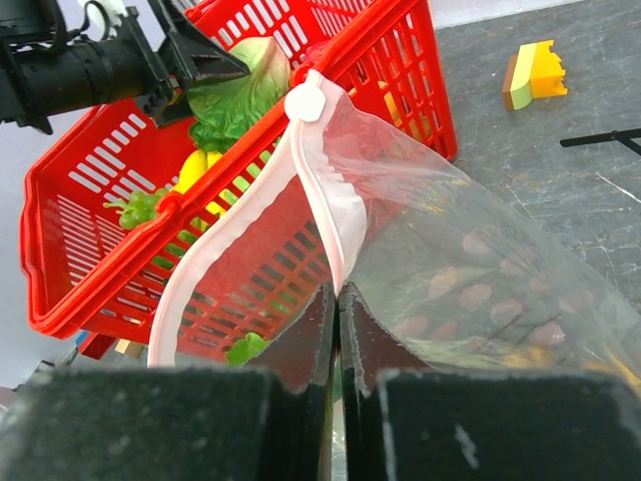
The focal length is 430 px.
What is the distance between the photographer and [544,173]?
45.6cm

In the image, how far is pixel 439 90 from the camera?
1.439ft

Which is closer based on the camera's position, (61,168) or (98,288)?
(98,288)

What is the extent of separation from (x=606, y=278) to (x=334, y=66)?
0.299 metres

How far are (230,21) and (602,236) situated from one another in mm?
511

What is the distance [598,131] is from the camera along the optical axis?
0.448 meters

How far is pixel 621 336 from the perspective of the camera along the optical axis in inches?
12.32

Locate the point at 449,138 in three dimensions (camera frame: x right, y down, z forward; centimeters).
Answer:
(14.9, -11.7, 49.3)

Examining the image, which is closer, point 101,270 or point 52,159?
point 101,270

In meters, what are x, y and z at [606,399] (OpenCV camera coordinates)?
(0.022, 0.012, 0.032)

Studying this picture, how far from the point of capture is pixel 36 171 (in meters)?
0.549

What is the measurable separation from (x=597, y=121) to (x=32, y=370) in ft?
3.033

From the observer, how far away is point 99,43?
417mm

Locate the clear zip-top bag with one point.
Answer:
(481, 251)

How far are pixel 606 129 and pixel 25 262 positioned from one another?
23.62 inches

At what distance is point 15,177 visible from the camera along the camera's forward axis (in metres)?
0.714

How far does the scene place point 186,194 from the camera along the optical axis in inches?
13.49

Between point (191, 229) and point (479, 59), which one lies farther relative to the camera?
point (479, 59)
